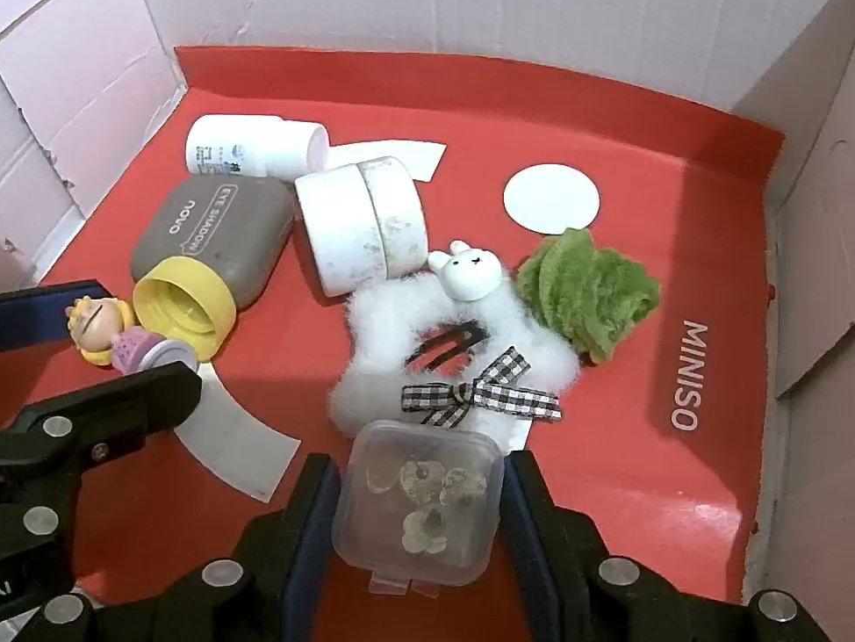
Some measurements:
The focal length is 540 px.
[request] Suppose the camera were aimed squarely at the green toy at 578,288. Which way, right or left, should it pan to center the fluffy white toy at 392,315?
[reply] left
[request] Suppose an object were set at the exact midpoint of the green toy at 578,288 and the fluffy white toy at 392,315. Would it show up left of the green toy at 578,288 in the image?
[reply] yes
